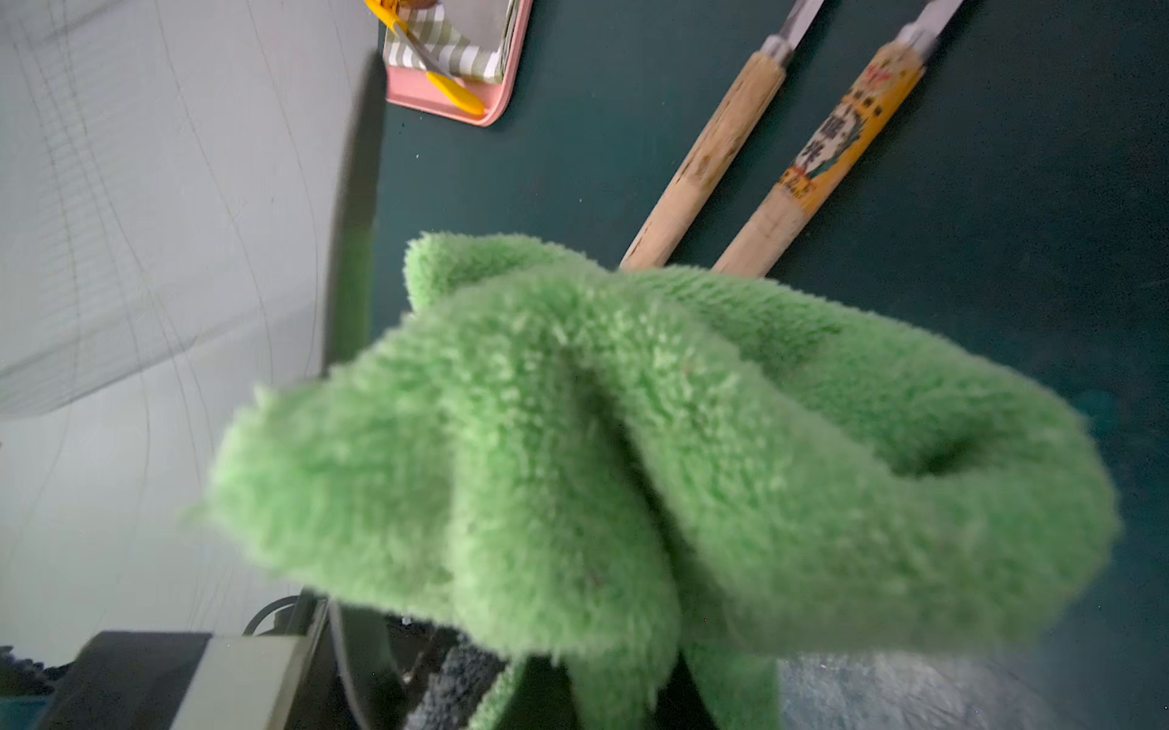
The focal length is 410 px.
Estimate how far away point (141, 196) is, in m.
0.484
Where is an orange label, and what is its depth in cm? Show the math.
Location: (886, 82)
Endpoints: (832, 110), (871, 141)
Apparent span = sqrt((871 - 832)**2 + (141 - 110)**2) = 50 px
Real span ~ 2.1 cm
Depth = focal length * real span / apparent span = 410 * 2.1 / 50 = 17.2 cm
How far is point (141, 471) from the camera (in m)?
0.530
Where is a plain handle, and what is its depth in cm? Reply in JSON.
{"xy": [752, 89], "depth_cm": 21.0}
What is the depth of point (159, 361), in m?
0.522
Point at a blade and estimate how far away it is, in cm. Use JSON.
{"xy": [793, 34], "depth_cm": 20.9}
